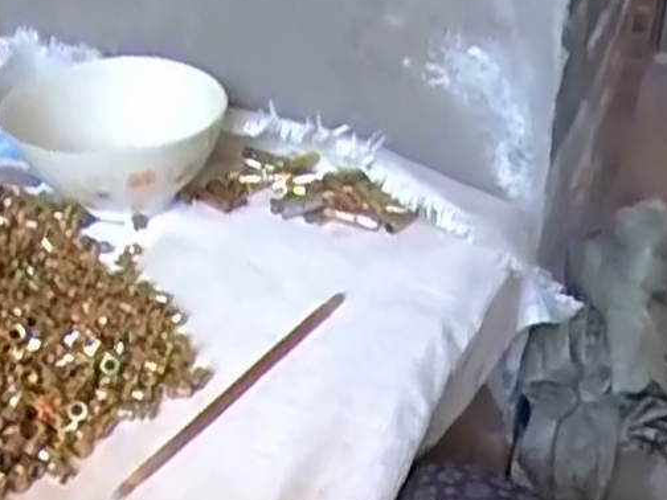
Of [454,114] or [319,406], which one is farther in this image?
[454,114]

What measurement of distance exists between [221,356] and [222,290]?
66 millimetres

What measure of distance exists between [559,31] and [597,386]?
339 millimetres

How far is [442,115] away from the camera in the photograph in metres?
0.637

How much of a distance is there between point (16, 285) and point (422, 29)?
303mm

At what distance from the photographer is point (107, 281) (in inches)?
22.53

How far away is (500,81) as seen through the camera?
1.967ft

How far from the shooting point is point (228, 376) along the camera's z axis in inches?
20.03

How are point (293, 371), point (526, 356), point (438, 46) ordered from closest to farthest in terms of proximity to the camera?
point (293, 371), point (438, 46), point (526, 356)

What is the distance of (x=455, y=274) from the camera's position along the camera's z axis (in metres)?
0.569

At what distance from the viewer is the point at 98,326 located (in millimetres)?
516

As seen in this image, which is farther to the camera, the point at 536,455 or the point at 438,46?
the point at 536,455

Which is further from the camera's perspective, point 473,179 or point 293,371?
point 473,179

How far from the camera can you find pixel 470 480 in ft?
1.477

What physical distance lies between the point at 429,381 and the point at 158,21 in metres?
0.356

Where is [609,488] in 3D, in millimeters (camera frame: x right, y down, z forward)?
(230, 199, 743)

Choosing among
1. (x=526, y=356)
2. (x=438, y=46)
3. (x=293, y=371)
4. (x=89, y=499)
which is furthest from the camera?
(x=526, y=356)

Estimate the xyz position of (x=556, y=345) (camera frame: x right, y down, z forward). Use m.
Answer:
(0.184, 0.079, 0.737)

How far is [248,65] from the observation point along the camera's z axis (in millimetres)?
670

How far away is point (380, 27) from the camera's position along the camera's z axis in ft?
1.991

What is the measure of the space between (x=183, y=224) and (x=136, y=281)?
2.88 inches

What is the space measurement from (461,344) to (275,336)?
0.358 feet

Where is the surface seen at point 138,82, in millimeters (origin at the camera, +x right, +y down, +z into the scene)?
(-146, -125, 682)
